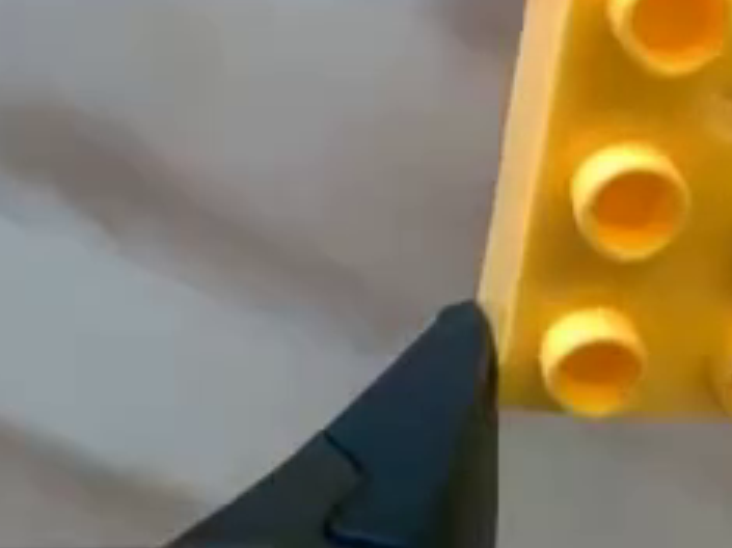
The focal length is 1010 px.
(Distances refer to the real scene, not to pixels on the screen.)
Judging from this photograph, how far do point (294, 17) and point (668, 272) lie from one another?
0.267 feet

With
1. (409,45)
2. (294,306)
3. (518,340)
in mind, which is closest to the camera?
(518,340)

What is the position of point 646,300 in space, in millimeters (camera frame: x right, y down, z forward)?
(24, 2, 85)

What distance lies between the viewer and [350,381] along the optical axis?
16.4 cm

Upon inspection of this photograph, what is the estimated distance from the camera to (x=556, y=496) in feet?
0.521

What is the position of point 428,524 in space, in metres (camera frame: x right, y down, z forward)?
(0.005, 0.017, 0.071)

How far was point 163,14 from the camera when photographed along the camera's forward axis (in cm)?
15.3

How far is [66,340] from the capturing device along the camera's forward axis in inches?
7.06

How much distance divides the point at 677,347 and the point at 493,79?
64mm

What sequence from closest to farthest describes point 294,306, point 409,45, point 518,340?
point 518,340, point 409,45, point 294,306

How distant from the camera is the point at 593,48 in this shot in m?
0.076

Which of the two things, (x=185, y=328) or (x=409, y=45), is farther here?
(x=185, y=328)

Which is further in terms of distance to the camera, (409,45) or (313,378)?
(313,378)

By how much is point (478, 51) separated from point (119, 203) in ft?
0.208

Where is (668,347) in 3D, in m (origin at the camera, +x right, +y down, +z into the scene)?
(0.026, 0.006, 0.087)

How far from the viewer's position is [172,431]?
0.179 m

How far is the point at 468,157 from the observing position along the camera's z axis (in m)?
0.145

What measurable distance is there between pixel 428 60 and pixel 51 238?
0.071 metres

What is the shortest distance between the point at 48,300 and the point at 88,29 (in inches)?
1.82

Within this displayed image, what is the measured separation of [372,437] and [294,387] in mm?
92

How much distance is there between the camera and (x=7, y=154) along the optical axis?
6.72 inches

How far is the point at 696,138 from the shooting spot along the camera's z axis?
0.078 meters

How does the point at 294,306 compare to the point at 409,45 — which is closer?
the point at 409,45
